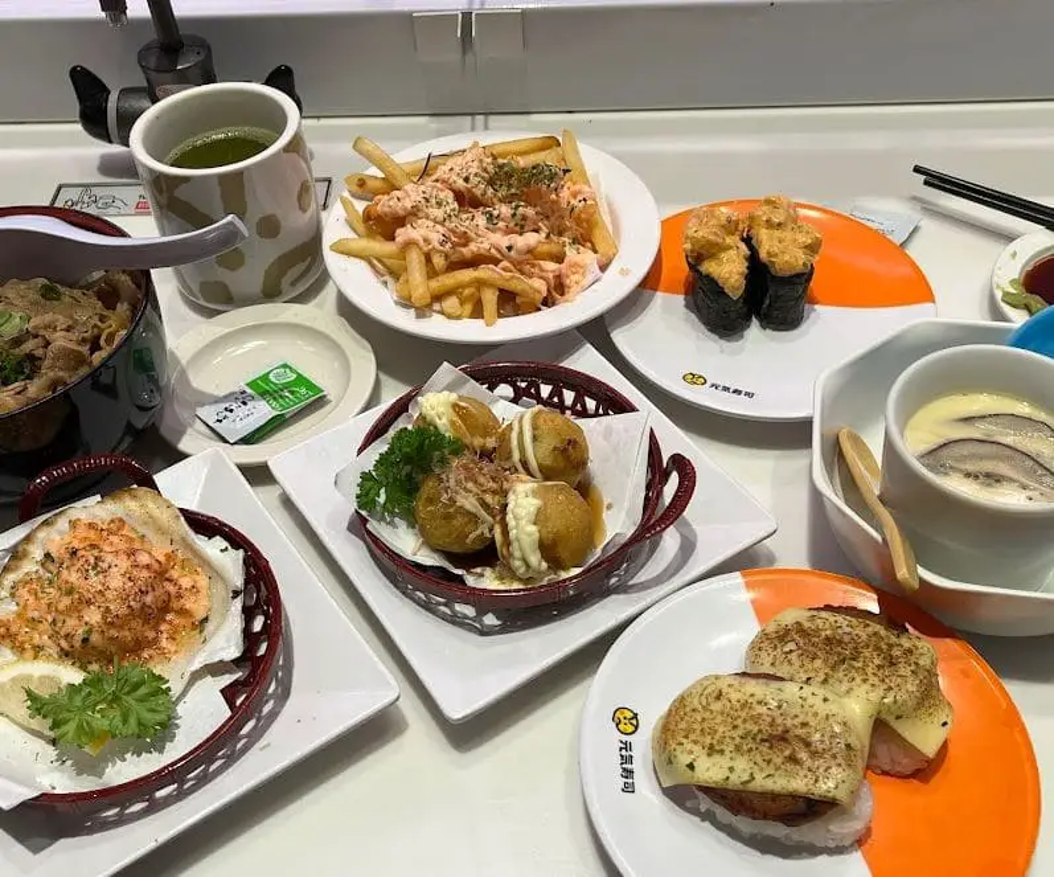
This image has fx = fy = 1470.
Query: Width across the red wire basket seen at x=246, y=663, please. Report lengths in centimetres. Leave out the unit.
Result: 11.9
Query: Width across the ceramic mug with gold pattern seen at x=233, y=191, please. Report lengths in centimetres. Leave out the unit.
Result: 7.8
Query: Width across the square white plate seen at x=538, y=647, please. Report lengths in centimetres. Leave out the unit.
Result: 17.1
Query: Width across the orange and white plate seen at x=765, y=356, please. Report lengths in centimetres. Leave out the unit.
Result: 14.1
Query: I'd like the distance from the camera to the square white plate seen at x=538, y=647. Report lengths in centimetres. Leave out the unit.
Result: 56.2
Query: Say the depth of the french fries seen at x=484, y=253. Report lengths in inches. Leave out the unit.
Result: 26.6
